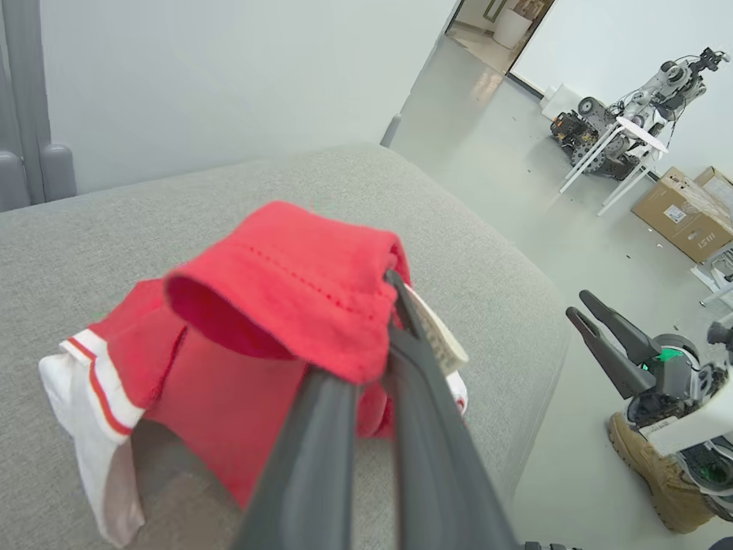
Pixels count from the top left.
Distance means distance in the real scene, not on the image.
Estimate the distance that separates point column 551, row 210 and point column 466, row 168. 519 mm
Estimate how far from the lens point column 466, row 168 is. 1992 mm
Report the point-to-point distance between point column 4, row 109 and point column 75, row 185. 175 mm
